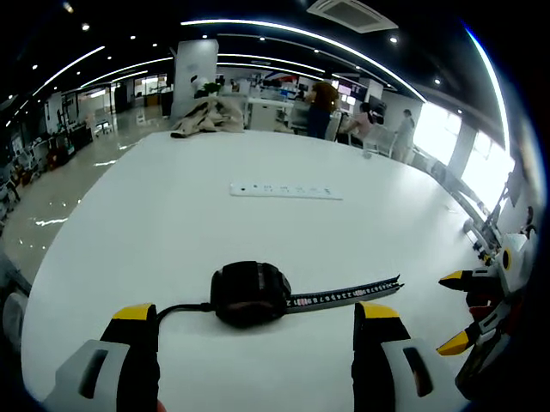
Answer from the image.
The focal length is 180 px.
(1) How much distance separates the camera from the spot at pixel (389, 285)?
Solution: Approximately 25.2 centimetres
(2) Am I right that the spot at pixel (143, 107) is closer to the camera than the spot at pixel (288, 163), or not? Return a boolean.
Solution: False
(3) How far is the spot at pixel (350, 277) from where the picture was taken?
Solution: Approximately 27.7 centimetres
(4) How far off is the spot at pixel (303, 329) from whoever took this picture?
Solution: Approximately 20.5 centimetres
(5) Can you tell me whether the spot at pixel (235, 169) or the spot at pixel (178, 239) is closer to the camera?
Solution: The spot at pixel (178, 239)
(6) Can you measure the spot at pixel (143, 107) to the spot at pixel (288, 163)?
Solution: Approximately 622.6 centimetres
